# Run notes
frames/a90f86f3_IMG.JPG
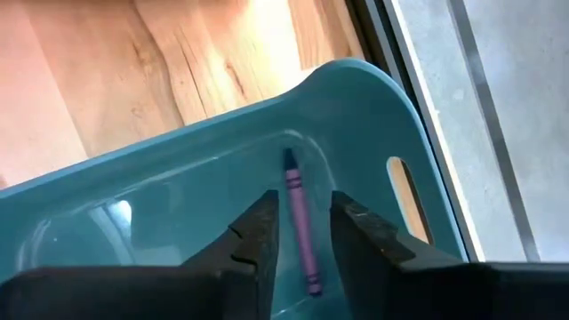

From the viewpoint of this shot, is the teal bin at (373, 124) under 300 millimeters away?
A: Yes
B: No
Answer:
A
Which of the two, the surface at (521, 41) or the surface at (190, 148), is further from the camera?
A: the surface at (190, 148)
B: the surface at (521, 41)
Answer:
B
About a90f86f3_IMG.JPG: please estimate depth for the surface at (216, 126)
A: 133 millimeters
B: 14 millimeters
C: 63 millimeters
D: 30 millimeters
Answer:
A
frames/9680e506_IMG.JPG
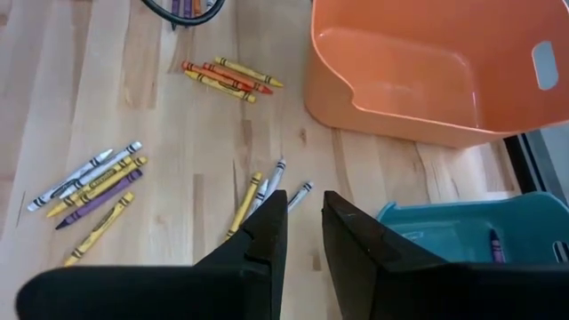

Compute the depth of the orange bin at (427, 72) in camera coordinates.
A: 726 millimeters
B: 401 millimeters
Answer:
B
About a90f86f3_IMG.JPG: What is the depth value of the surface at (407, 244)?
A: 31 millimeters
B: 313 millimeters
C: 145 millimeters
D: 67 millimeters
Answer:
D
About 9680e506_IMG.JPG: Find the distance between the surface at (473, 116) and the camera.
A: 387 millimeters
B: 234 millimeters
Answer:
A
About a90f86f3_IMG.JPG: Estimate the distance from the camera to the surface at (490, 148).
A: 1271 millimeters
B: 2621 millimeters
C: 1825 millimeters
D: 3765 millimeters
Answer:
A
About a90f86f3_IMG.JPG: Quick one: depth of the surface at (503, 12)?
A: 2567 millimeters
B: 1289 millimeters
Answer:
B
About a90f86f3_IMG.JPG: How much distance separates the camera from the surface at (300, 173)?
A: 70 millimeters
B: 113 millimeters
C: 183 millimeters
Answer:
C
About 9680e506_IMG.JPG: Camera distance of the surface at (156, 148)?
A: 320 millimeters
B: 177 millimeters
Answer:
A
